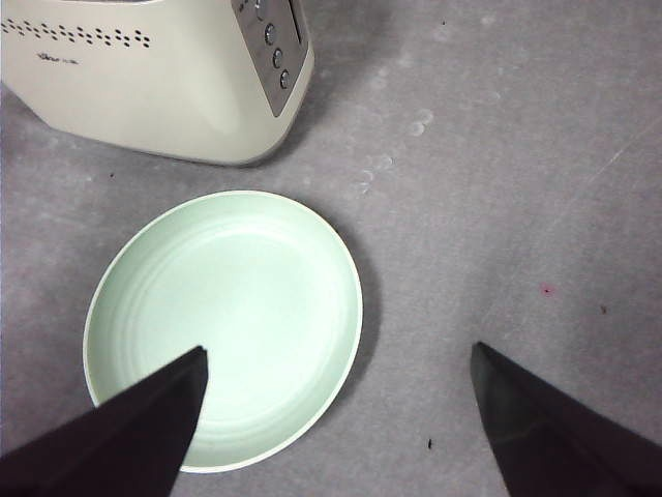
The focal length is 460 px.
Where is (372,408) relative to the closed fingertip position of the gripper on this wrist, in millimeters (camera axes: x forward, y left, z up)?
(189, -21, -78)

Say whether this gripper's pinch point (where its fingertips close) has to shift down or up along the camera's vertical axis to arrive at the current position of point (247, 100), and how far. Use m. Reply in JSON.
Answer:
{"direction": "up", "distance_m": 0.134}

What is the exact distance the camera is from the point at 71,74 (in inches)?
12.90

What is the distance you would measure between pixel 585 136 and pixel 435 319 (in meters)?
0.198

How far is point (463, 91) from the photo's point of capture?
0.414m

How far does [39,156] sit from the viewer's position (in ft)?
1.450

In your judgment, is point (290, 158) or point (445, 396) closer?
point (445, 396)

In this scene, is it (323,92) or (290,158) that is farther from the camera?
(323,92)

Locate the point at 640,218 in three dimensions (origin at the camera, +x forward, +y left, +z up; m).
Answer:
(0.344, -0.221, 0.021)

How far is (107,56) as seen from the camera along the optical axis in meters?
0.297

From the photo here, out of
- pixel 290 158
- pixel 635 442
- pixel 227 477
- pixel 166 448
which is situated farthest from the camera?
pixel 290 158

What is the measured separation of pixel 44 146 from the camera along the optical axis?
0.447 m

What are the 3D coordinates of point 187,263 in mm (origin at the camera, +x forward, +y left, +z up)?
(369, 120, -13)

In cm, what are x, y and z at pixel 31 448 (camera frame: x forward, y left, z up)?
(7.5, 5.0, -3.3)

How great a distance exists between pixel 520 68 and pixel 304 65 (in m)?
0.192

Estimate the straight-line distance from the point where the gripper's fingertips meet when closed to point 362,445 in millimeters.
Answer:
206

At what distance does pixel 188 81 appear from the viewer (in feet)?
1.000

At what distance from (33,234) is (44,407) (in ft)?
0.498

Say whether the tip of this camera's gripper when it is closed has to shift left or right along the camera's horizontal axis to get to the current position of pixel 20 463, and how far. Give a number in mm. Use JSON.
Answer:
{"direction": "left", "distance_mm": 50}

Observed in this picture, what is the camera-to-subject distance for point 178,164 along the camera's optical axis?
41.9 centimetres

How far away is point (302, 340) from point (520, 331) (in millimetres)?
151

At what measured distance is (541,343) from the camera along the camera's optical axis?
31.6cm

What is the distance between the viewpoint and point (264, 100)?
13.68 inches

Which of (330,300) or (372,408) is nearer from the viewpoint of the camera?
(372,408)

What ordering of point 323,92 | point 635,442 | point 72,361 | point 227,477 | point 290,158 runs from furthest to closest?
point 323,92 > point 290,158 > point 72,361 > point 227,477 > point 635,442

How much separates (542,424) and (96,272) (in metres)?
0.378

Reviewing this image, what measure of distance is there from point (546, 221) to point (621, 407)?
5.33 inches
